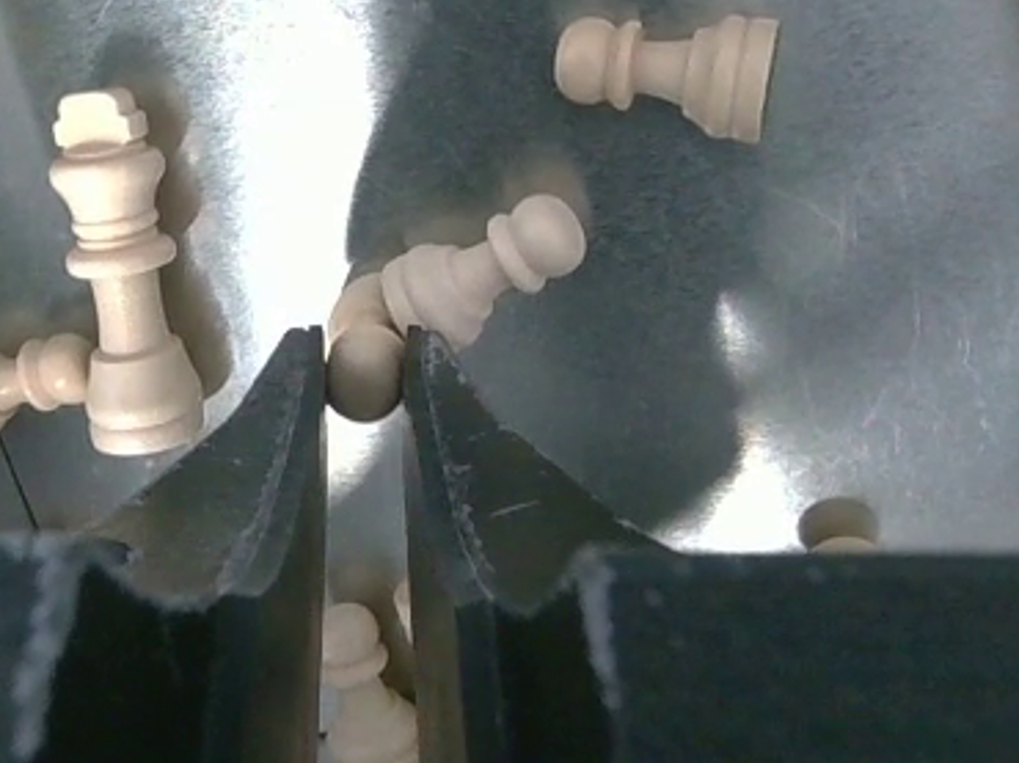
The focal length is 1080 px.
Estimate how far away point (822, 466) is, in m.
0.158
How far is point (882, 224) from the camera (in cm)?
14.7
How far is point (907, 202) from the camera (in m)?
0.145
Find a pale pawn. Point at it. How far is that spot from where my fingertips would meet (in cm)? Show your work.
Where the fingertips would meet: at (366, 348), depth ≈ 14.9 cm
Pale pawn: at (714, 70), depth ≈ 13.4 cm
Forward = object depth − fingertip depth = 13.4 − 14.9 = -1.5 cm
Right of the fingertips ≈ 4.4 cm
Down from the fingertips ≈ -3.6 cm
Distance = √(forward² + right² + down²) = √((-1.5)² + 4.4² + (-3.6)²) = 5.9 cm
